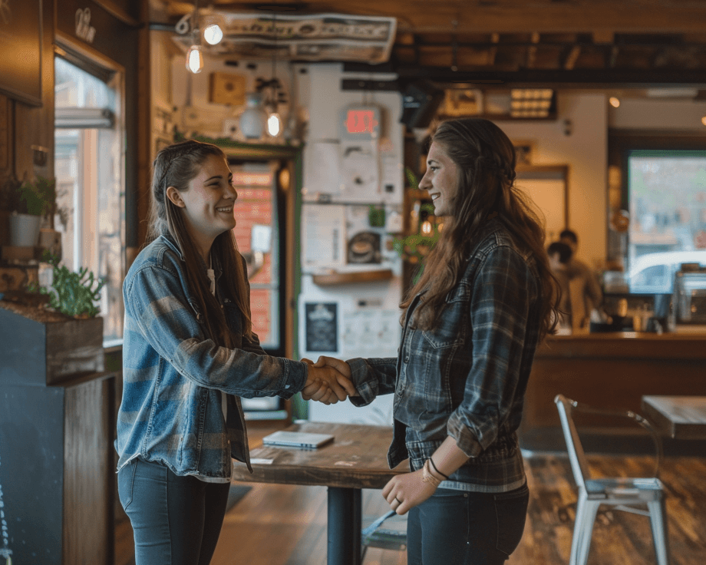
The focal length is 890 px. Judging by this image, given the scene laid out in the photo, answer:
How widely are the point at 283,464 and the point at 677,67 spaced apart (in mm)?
7811

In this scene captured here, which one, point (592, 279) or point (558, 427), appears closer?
point (558, 427)

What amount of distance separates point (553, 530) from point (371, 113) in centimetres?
416

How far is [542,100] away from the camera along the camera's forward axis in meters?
9.73

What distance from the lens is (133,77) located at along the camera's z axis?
6098mm

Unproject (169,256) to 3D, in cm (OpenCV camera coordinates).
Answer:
(-43, -6, 208)

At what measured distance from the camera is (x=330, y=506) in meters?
2.55

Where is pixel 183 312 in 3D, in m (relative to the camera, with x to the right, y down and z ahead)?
(-0.38, 0.07, 2.01)

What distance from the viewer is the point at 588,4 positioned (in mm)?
6472

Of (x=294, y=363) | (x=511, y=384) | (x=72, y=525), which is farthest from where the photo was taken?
(x=72, y=525)

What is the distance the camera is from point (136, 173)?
608 cm

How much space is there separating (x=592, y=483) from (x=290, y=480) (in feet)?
5.86

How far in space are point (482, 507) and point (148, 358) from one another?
2.77 ft

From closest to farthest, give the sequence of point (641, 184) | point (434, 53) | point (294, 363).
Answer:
point (294, 363) < point (434, 53) < point (641, 184)

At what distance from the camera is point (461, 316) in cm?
175

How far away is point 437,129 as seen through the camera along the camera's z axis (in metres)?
1.84

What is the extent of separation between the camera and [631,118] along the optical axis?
33.5 ft

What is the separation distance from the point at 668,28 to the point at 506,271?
604cm

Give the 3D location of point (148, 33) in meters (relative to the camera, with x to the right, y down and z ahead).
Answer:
(-1.42, -1.73, 6.18)

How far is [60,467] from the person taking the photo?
3.36m

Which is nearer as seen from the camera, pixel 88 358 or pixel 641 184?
pixel 88 358

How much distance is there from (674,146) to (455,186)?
9.25 m

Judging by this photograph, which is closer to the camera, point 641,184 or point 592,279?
point 592,279
